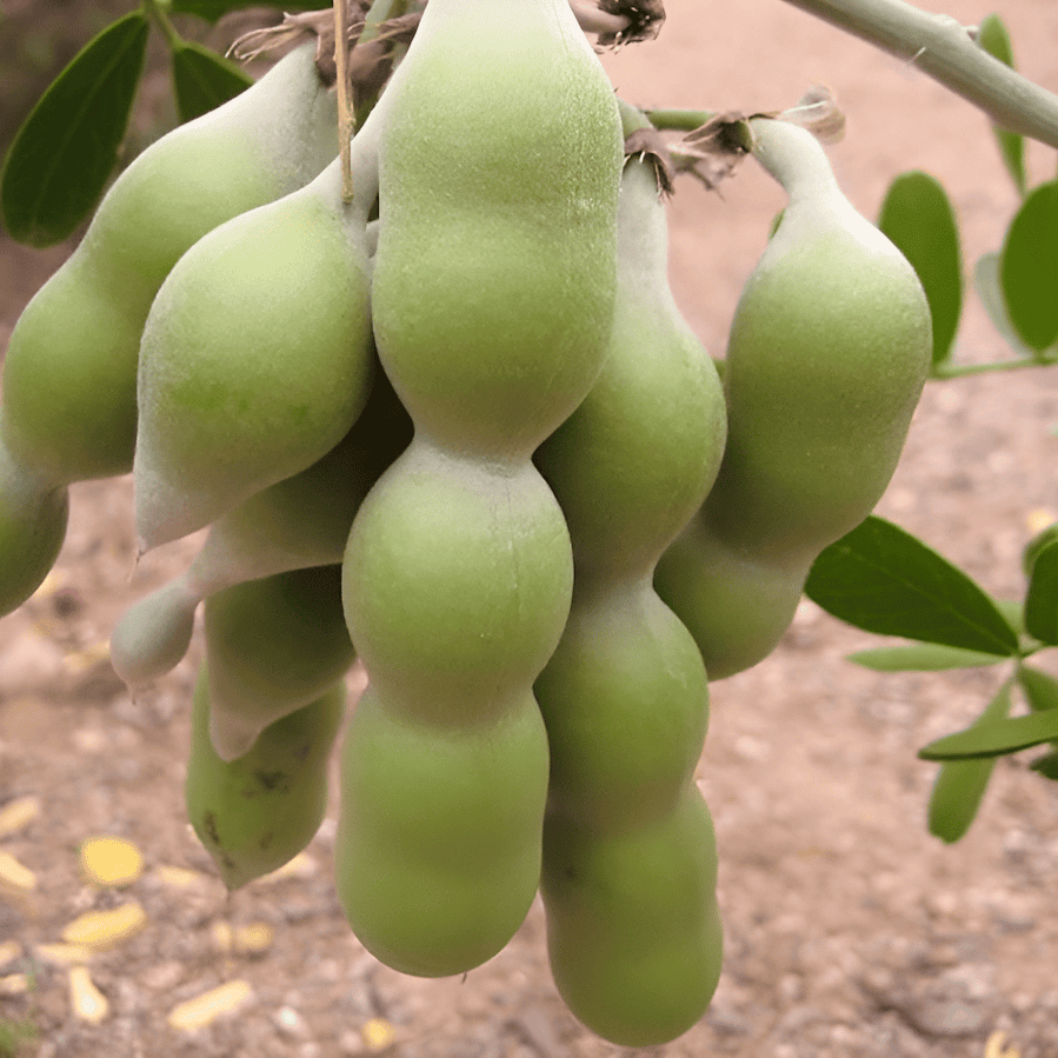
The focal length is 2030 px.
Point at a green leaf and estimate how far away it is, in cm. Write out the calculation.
Pixel: (74, 135)
Edges: (20, 240), (135, 12)
Apparent span = sqrt((135 - 20)^2 + (240 - 12)^2) = 255 px
Real span: about 3.0 cm
Depth = focal length * real span / apparent span = 2030 * 3.0 / 255 = 23.9 cm
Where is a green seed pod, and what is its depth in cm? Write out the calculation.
Pixel: (633, 664)
Edges: (626, 1038), (640, 155)
Apparent span = sqrt((640 - 626)^2 + (1038 - 155)^2) = 883 px
Real span: about 8.1 cm
Depth = focal length * real span / apparent span = 2030 * 8.1 / 883 = 18.6 cm
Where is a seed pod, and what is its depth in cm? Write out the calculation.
Pixel: (799, 407)
Edges: (736, 670), (820, 148)
Apparent span = sqrt((820 - 736)^2 + (670 - 148)^2) = 529 px
Real span: about 4.9 cm
Depth = focal length * real span / apparent span = 2030 * 4.9 / 529 = 18.8 cm
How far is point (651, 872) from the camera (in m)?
0.195
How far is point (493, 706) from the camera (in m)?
0.177
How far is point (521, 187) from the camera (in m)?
0.166
